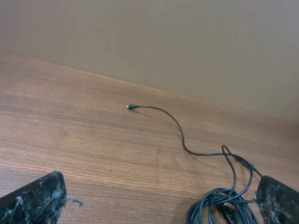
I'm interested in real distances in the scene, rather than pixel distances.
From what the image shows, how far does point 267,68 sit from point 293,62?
0.270ft

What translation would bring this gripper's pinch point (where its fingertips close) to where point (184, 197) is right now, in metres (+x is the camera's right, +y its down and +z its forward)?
(0.047, 0.097, 0.210)

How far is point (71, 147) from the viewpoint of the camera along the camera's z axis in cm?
33.4

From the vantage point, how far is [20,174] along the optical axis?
27.3 cm

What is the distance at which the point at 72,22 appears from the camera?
0.534m

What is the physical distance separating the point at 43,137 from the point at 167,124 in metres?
0.250

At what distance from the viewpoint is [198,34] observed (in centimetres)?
54.8

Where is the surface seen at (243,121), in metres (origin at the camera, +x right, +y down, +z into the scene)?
(0.286, 0.029, 0.595)

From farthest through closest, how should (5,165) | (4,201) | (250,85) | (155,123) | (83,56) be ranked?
(250,85)
(83,56)
(155,123)
(5,165)
(4,201)

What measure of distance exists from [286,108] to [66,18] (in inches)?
29.42

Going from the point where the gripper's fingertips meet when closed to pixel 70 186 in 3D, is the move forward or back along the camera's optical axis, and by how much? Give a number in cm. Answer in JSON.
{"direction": "forward", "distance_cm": 18.1}

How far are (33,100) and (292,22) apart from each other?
0.673m

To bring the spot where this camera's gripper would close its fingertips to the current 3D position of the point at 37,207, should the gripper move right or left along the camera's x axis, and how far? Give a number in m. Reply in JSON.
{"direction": "left", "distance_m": 0.048}

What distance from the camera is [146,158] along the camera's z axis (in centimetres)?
35.7

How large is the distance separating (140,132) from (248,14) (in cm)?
42.5

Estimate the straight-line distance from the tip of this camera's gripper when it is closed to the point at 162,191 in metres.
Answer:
0.228

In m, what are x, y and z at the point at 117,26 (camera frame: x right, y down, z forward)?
(-0.082, -0.225, 0.538)

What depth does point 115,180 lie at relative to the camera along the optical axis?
11.92 inches

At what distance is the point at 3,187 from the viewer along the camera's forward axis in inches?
9.96

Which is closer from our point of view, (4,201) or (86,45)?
(4,201)

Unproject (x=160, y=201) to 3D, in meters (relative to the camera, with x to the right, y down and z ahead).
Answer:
(0.016, 0.129, 0.289)

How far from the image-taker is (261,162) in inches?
17.24

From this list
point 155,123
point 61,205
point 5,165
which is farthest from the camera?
point 155,123

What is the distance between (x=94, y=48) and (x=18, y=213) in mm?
553

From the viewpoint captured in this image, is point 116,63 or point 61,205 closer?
point 61,205

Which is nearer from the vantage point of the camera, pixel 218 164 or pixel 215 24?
pixel 218 164

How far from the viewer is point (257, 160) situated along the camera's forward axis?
440mm
